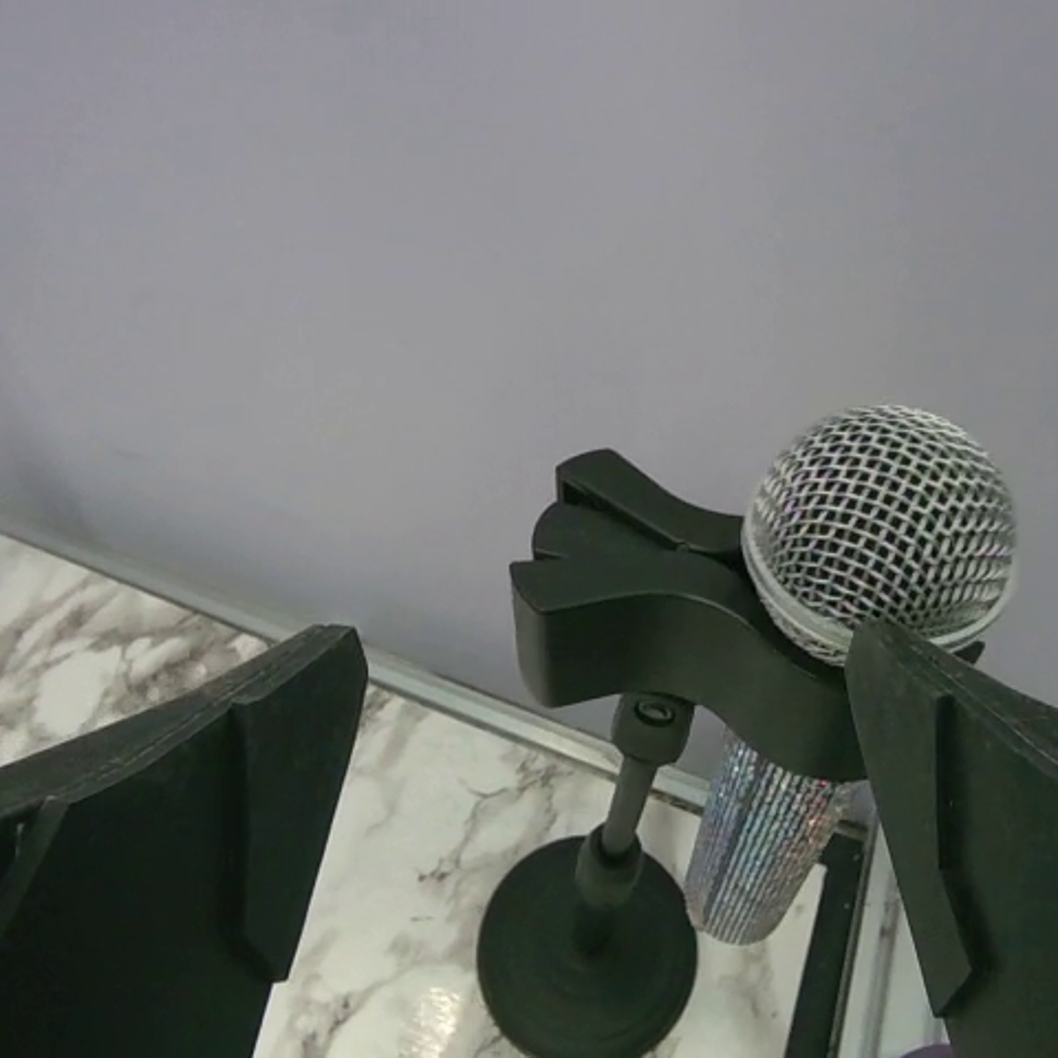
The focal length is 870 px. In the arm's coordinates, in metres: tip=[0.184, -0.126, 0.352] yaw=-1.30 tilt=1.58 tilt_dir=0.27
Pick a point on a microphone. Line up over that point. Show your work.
Microphone: at (880, 516)
Spot straight below the gripper: (565, 1034)
Offset right in the picture ≈ 0.045 m
Offset up in the picture ≈ 0.014 m
Picture right, in the arm's axes = (cos(yaw), sin(yaw)) = (cos(-1.30), sin(-1.30)) = (0.267, -0.964)
Picture up, in the arm's axes = (-sin(yaw), cos(yaw)) = (0.964, 0.267)
Move = offset right × picture right + offset up × picture up = 0.045 × (0.267, -0.964) + 0.014 × (0.964, 0.267) = (0.026, -0.040) m
Target = tip + move = (0.184, -0.126) + (0.026, -0.040) = (0.210, -0.166) m
Length of the move = √(0.026² + (-0.040)²) = 0.048 m
Lined up to begin with (within 0.02 m)? 0.048 ≥ 0.02, so no
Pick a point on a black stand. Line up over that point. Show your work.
Black stand: at (585, 948)
Spot straight below the gripper: (565, 1034)
Offset right in the picture ≈ 0.008 m
Offset up in the picture ≈ 0.036 m
Picture right, in the arm's axes = (cos(yaw), sin(yaw)) = (cos(-1.30), sin(-1.30)) = (0.267, -0.964)
Picture up, in the arm's axes = (-sin(yaw), cos(yaw)) = (0.964, 0.267)
Move = offset right × picture right + offset up × picture up = 0.008 × (0.267, -0.964) + 0.036 × (0.964, 0.267) = (0.037, 0.002) m
Target = tip + move = (0.184, -0.126) + (0.037, 0.002) = (0.221, -0.124) m
Length of the move = √(0.037² + 0.002²) = 0.037 m
Lined up to begin with (within 0.02 m)? 0.037 ≥ 0.02, so no
